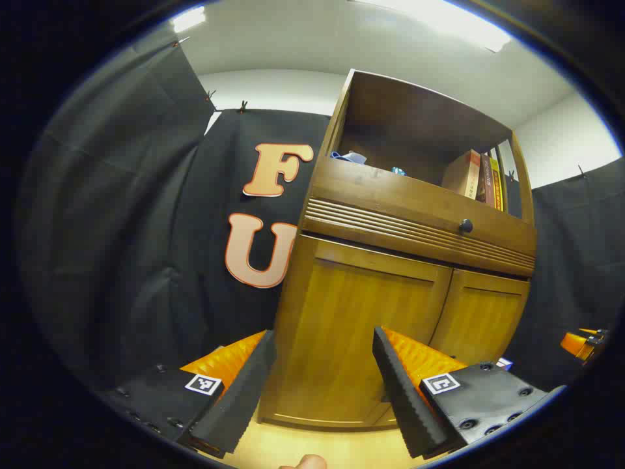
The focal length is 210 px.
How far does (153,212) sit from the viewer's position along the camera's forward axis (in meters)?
0.655

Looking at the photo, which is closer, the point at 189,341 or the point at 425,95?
the point at 425,95

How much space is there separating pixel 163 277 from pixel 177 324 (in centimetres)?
26.1

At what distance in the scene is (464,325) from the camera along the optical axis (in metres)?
0.300

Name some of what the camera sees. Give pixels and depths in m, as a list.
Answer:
- shoe cabinet (401, 260): 0.317 m
- drawer knob (465, 227): 0.308 m

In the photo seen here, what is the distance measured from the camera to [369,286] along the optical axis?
1.034 feet

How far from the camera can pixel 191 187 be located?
0.832m

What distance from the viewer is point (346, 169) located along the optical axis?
34.8cm

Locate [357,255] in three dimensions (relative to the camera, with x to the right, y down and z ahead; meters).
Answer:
(0.070, 0.037, 0.319)

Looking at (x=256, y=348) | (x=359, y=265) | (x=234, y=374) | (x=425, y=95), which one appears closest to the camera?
(x=234, y=374)

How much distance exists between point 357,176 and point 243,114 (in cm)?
107.6

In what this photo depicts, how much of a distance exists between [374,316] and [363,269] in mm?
96

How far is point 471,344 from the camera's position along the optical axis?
0.971 feet

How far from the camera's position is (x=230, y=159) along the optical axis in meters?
0.948

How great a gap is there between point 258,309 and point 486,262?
34.88 inches

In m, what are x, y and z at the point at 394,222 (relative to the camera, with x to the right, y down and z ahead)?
(0.136, -0.023, 0.327)

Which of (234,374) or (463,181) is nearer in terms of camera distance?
(234,374)

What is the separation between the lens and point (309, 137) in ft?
3.275
